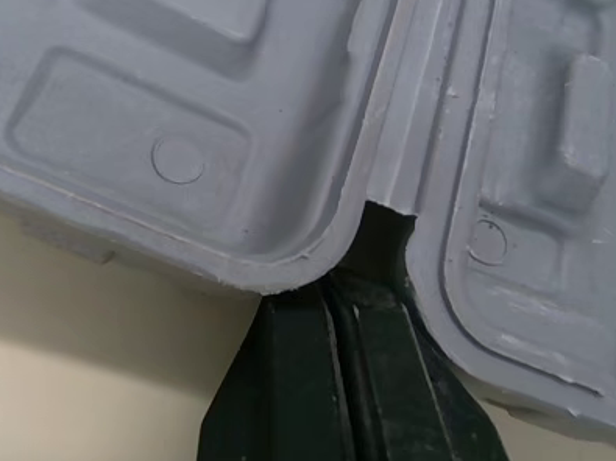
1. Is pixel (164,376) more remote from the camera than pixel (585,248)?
No.
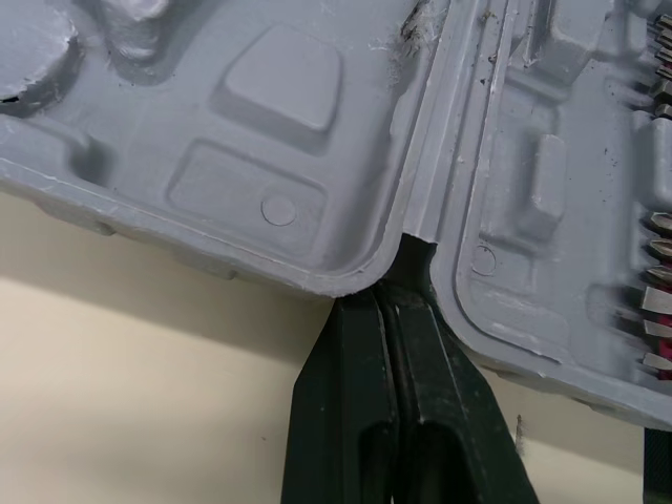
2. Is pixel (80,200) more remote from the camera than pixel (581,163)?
No.
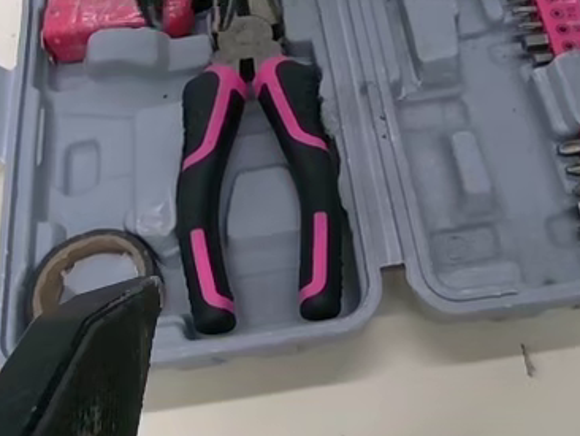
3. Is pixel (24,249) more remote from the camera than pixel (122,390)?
Yes.
